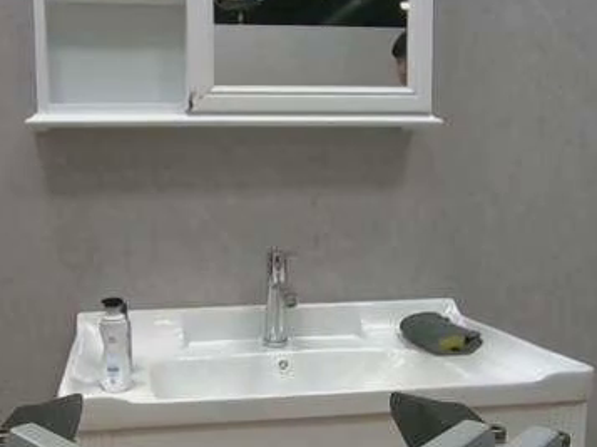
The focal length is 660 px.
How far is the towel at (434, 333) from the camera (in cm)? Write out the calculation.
Real size ≈ 14.6 cm
Edge pixels: (403, 319), (471, 351)
Size in pixels = √((471 − 403)² + (351 − 319)²) = 75 px
Depth = focal length × real size / size in pixels = 660 × 14.6 / 75 = 128.5 cm
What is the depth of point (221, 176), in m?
1.363
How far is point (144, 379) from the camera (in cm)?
112.0
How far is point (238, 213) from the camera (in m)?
1.377
